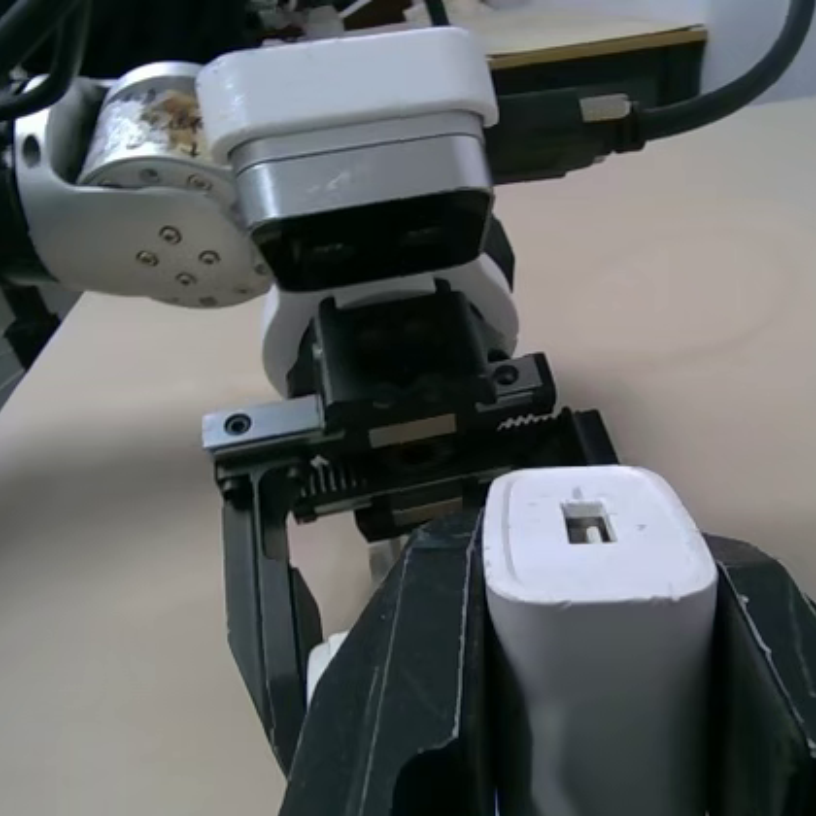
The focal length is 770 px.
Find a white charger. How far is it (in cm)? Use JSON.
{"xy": [595, 558], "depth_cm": 7.3}
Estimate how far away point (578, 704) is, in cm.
6.9
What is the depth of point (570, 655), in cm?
6.7
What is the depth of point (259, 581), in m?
0.148
